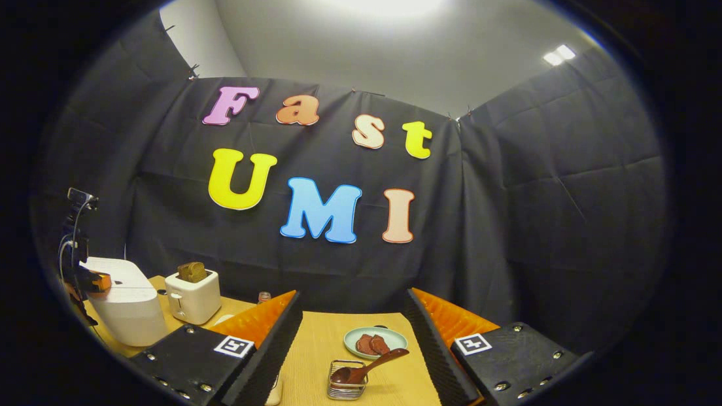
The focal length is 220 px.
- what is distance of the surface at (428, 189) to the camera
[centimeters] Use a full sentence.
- The distance between the lens and the surface at (428, 189) is 111.5 cm.
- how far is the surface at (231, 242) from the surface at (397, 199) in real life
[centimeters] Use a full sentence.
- Measured in 3D, the distance from the surface at (397, 199) to the surface at (231, 242) is 83.7 cm.
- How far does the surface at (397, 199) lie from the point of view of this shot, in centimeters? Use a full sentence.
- The photo places the surface at (397, 199) at a depth of 106.0 cm.
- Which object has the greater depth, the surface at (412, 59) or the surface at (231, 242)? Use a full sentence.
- Of the surface at (412, 59) and the surface at (231, 242), the one farther from the camera is the surface at (412, 59).
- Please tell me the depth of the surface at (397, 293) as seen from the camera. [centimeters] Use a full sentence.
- The surface at (397, 293) lies at roughly 94.0 cm from the camera.
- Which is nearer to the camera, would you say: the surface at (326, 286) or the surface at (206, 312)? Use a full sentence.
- Checking the surface at (326, 286) against the surface at (206, 312), the one with less depth is the surface at (206, 312).
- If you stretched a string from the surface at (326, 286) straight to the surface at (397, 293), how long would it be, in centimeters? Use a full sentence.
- The segment joining the surface at (326, 286) and the surface at (397, 293) has a length of 35.0 cm.
